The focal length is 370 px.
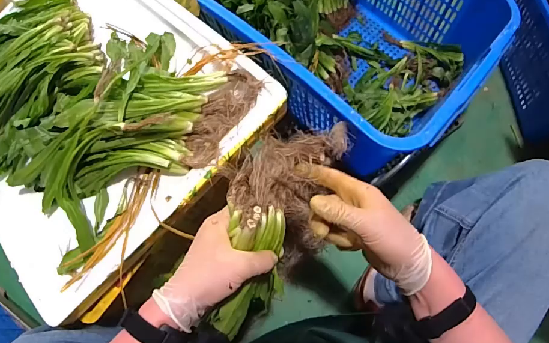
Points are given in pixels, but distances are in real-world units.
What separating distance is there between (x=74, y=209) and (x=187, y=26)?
30.5 cm

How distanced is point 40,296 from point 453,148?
0.86 meters

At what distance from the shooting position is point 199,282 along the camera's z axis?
1.033 feet

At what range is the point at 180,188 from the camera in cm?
44.1

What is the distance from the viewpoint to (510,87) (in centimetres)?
81.7

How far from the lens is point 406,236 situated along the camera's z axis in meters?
0.33

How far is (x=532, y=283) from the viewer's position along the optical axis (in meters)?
0.33

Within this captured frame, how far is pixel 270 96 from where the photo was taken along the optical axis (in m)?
0.46

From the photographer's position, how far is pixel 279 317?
2.371ft

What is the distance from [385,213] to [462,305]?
4.80 inches

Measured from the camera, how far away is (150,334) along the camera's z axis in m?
0.30

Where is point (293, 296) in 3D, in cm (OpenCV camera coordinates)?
(4.1, 25.8, 73.4)

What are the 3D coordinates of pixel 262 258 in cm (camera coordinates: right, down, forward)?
(-1.1, 8.3, 34.9)

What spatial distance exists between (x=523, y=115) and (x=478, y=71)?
0.43 m

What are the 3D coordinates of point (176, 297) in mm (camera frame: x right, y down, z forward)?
(-88, 114, 311)

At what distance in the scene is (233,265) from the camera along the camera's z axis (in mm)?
329

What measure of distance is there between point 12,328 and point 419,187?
950 mm
